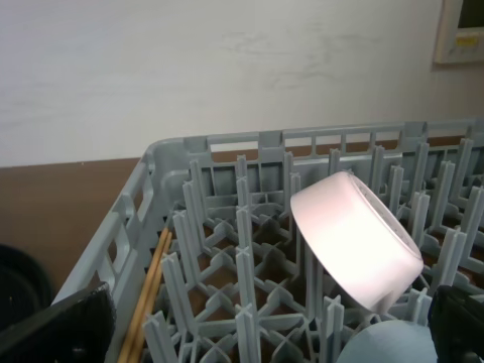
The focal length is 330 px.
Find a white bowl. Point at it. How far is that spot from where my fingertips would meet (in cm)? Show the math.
Where the fingertips would meet: pixel (266, 300), depth ≈ 9.5 cm
White bowl: pixel (358, 240), depth ≈ 22.1 cm
Ahead = object depth − fingertip depth = 22.1 − 9.5 = 12.6 cm
Right of the fingertips ≈ 6.2 cm
Down from the fingertips ≈ 0.6 cm
Straight-line distance = √(ahead² + right² + down²) = √(12.6² + 6.2² + 0.6²) = 14.1 cm
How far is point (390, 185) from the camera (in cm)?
36.4
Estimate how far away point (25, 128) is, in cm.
58.9
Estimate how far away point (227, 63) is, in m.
0.560
